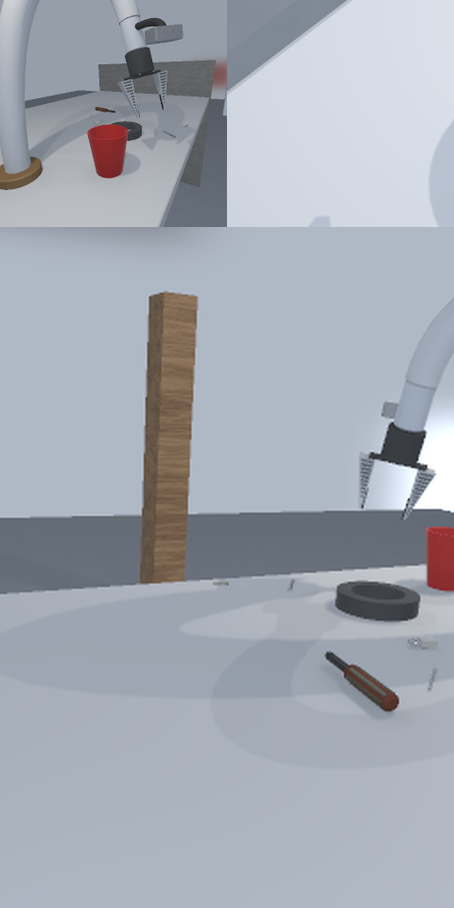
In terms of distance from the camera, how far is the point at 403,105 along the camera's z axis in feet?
0.82

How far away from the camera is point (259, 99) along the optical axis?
258 mm

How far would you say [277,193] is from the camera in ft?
0.86

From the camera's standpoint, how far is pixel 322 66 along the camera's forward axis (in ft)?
0.83

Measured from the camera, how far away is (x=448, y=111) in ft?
0.82
